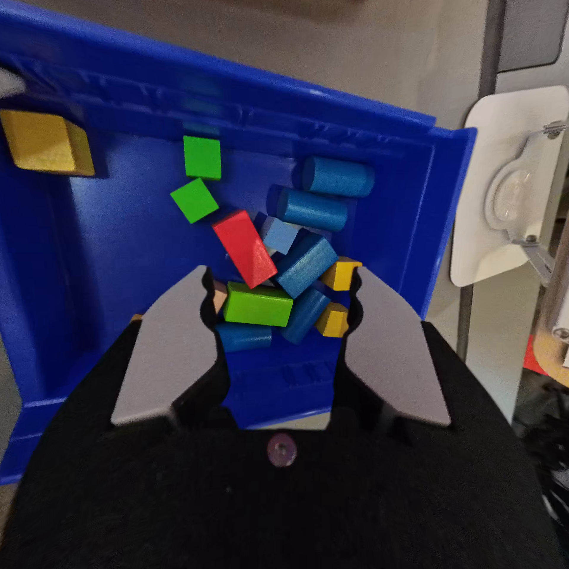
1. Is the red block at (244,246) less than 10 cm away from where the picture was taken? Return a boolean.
False
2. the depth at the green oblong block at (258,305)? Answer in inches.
About 8.7 in.
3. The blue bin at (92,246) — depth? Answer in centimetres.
About 19.2 cm.
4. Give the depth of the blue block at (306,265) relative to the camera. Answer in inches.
About 8.8 in.
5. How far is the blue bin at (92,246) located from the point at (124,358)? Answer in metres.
About 0.168 m.
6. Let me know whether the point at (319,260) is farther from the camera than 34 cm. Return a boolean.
False
